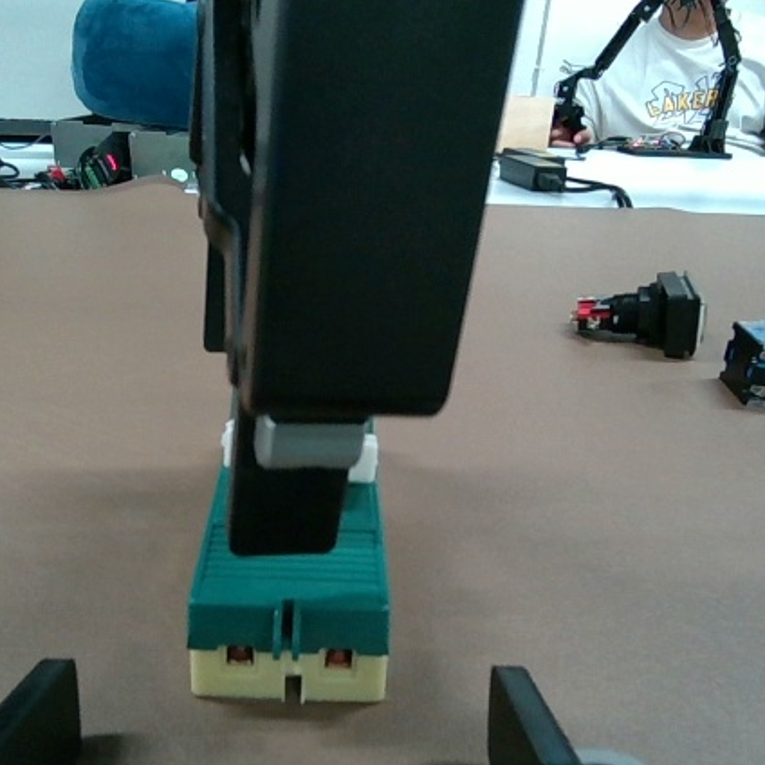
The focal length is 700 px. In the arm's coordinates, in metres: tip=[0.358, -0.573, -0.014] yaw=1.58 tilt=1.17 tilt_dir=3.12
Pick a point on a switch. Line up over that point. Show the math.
Switch: at (289, 603)
Going straight down, the gripper lands at: (282, 703)
Offset right in the image ≈ 0.001 m
Offset up in the image ≈ -0.003 m
Image right, in the arm's axes = (cos(yaw), sin(yaw)) = (cos(1.58), sin(1.58)) = (-0.009, 1.000)
Image up, in the arm's axes = (-sin(yaw), cos(yaw)) = (-1.000, -0.009)
Move = offset right × image right + offset up × image up = 0.001 × (-0.009, 1.000) + (-0.003) × (-1.000, -0.009) = (0.003, 0.001) m
New position = tip + move = (0.358, -0.573) + (0.003, 0.001) = (0.361, -0.572) m
Distance to move = √(0.003² + 0.001²) = 0.003 m
Lined up to begin with (within 0.02 m)? 0.003 < 0.02, so yes
